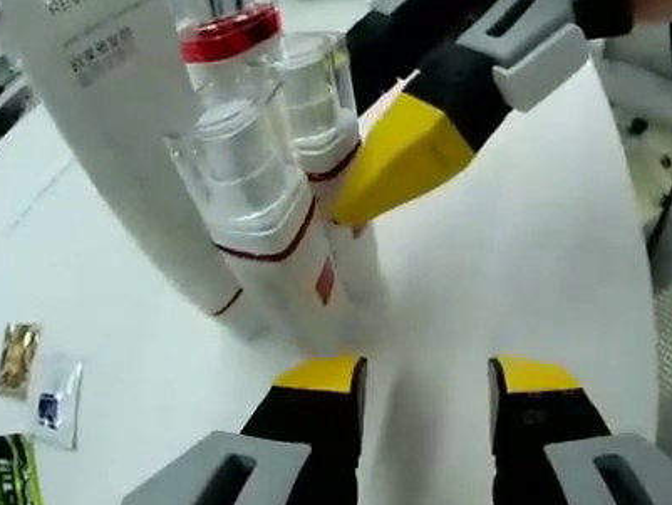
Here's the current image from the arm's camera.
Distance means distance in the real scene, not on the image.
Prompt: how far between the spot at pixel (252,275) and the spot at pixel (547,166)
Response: ~21.9 centimeters

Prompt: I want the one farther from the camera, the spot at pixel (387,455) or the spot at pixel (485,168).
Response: The spot at pixel (485,168), it's more distant.

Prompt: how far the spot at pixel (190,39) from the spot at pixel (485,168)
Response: About 20.3 centimeters, straight-line.

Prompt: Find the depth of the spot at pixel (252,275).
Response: About 10.9 centimeters from the camera.

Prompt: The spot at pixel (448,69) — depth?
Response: The depth is 9.1 centimeters.

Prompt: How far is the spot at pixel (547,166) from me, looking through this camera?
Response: 21.8 centimeters from the camera.

